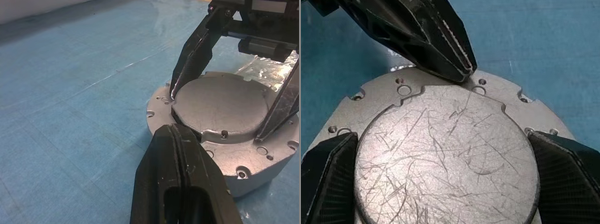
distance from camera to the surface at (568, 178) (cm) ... 8.1
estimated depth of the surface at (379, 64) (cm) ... 18.2
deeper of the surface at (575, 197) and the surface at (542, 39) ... surface at (542, 39)
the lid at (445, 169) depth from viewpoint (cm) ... 8.9
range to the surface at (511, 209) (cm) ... 8.4
